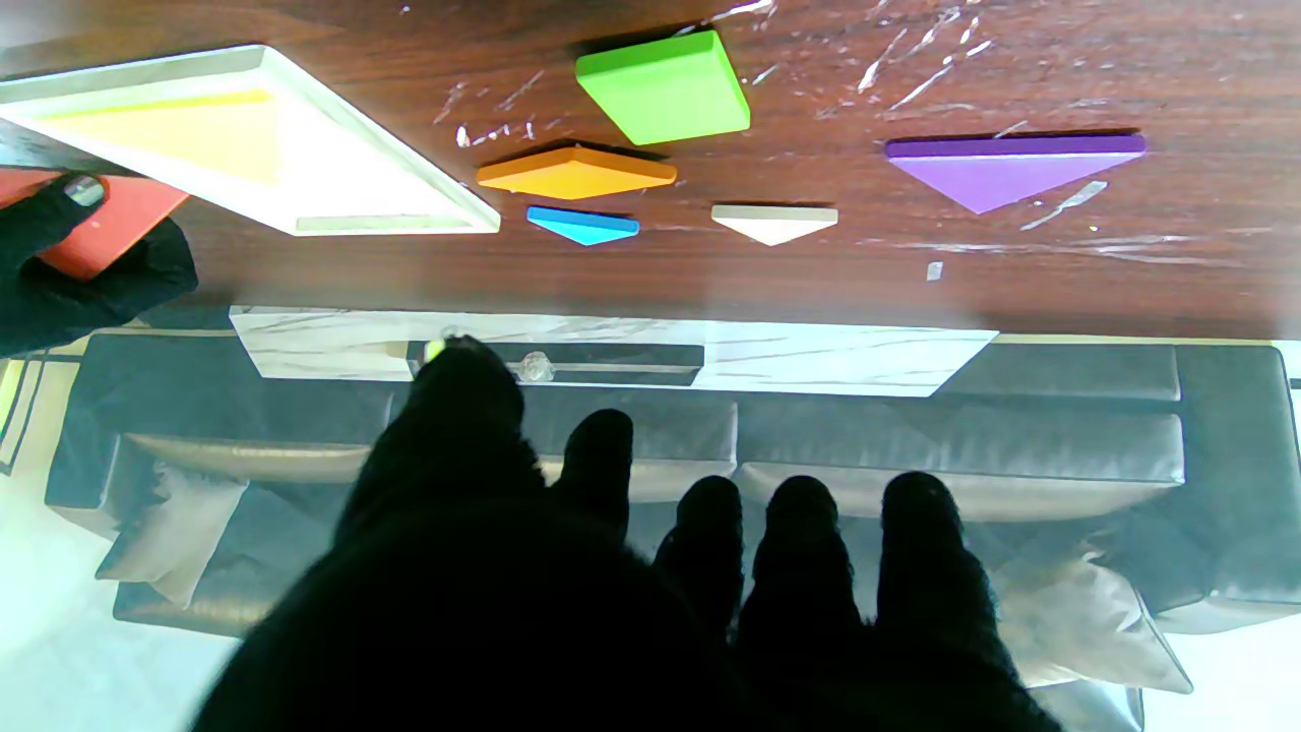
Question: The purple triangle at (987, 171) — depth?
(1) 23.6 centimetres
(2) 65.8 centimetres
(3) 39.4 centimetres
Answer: (1) 23.6 centimetres

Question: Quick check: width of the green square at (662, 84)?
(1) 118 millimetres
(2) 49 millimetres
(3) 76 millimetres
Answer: (2) 49 millimetres

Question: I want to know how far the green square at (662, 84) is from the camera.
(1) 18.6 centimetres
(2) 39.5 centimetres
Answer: (1) 18.6 centimetres

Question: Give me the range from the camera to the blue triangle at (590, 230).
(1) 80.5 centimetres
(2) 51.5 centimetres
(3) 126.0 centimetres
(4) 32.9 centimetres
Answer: (4) 32.9 centimetres

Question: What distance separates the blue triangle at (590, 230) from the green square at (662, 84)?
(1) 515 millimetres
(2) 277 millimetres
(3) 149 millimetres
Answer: (3) 149 millimetres

